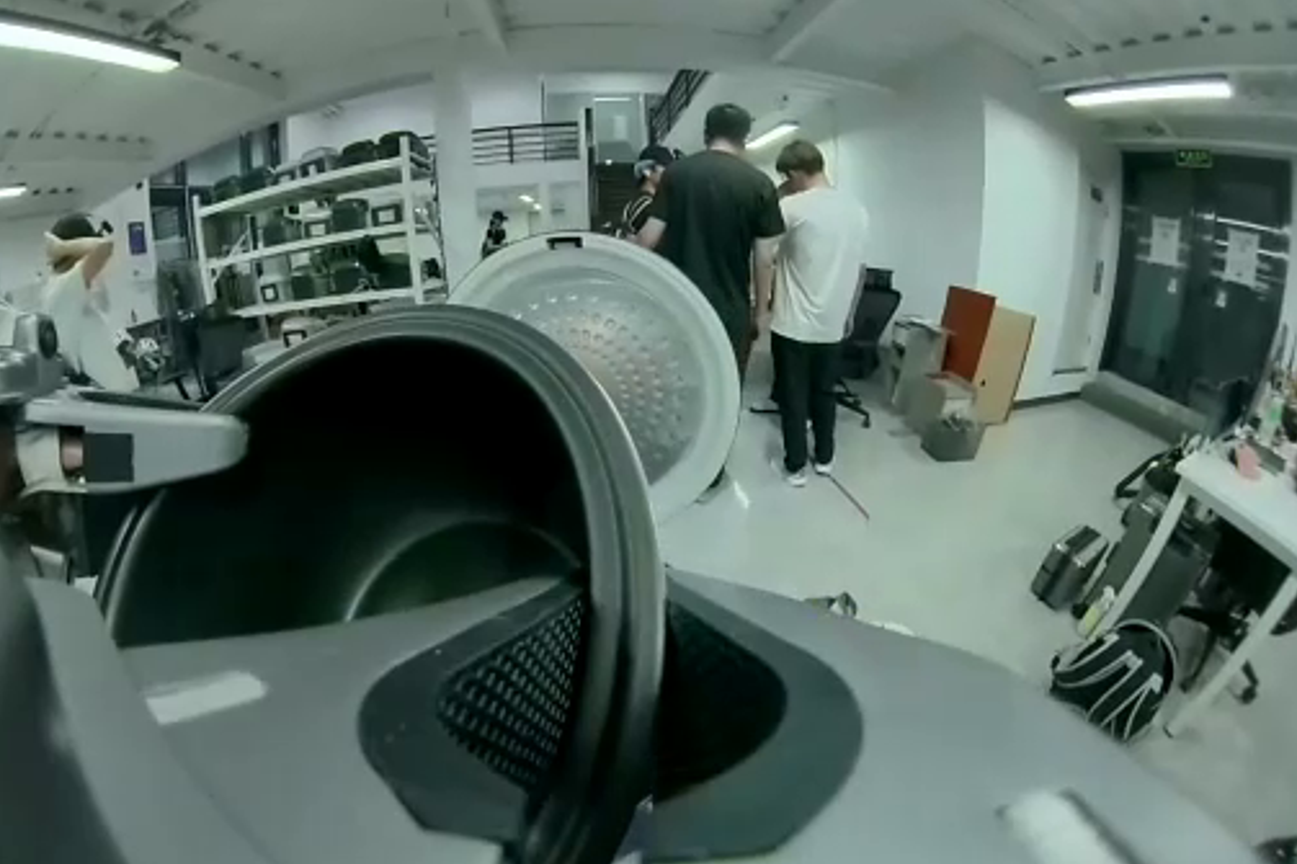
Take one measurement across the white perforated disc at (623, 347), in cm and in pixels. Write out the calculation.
Real size: about 23.4 cm
Opposite edges: (521, 240), (726, 455)
Apparent size = sqrt((726 - 521)^2 + (455 - 240)^2) = 297 px
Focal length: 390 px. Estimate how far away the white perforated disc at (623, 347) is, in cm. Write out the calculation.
Distance from the camera = focal length * real size / apparent size = 390 * 23.4 / 297 = 30.7 cm
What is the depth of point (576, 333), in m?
0.310
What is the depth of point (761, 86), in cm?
342.3
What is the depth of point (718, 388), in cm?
29.8
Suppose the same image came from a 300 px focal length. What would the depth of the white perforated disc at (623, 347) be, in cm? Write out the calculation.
Distance from the camera = focal length * real size / apparent size = 300 * 23.4 / 297 = 23.6 cm
